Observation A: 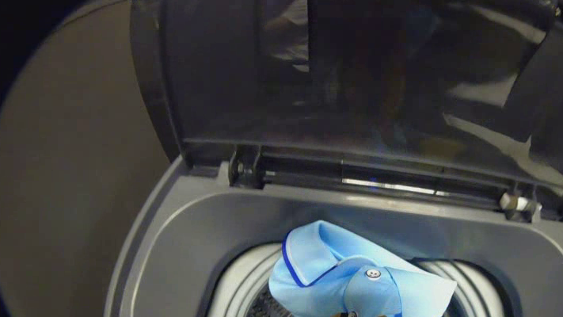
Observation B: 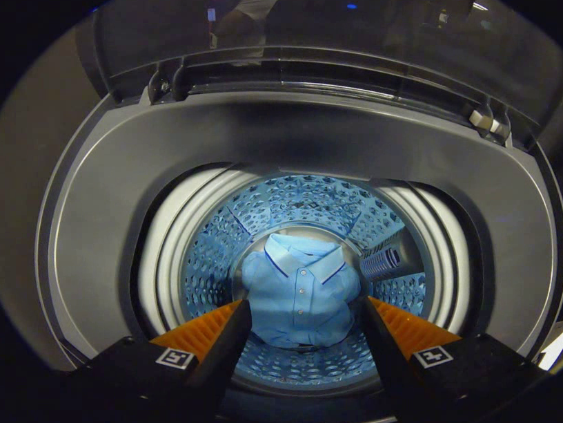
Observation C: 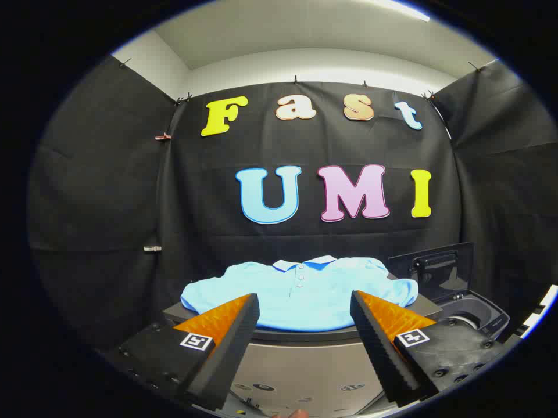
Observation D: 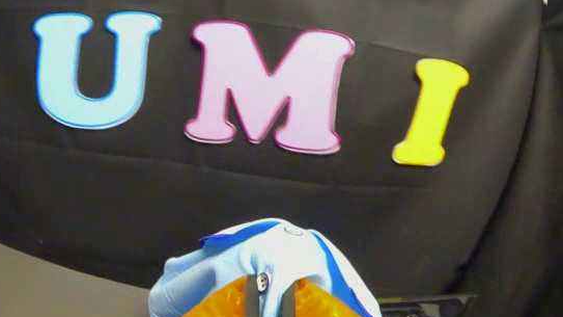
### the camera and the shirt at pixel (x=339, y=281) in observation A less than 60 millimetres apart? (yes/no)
No

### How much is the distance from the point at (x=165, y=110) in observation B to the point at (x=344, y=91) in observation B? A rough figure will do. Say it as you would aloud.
One hundred twenty-one millimetres

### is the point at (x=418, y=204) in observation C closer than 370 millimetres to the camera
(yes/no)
No

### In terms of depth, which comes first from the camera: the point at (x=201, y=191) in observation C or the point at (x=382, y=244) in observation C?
The point at (x=382, y=244) in observation C

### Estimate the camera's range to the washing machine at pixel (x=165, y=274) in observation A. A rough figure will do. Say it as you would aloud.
One hundred seventy-four millimetres

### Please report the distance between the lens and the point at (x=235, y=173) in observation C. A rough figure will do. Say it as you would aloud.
Nine hundred seventy-five millimetres

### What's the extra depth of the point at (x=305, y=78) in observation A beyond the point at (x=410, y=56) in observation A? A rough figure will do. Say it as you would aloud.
Thirty millimetres

